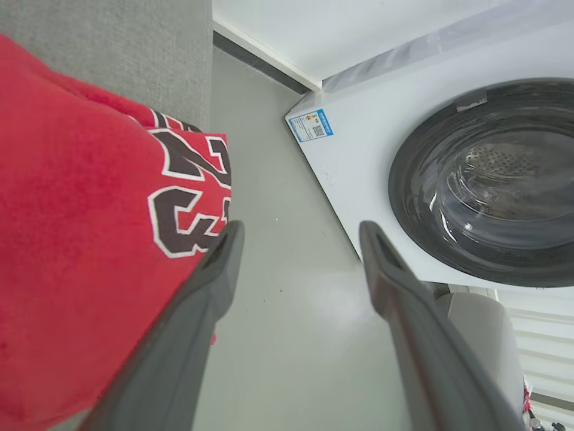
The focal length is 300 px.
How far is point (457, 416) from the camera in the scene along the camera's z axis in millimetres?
53

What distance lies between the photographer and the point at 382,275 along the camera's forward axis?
0.08 metres

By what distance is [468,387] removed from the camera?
5.6 cm

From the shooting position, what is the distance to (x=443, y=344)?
6.4 centimetres

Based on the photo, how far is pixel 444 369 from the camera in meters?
0.06

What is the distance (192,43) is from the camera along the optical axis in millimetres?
238

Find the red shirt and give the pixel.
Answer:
[36, 209]
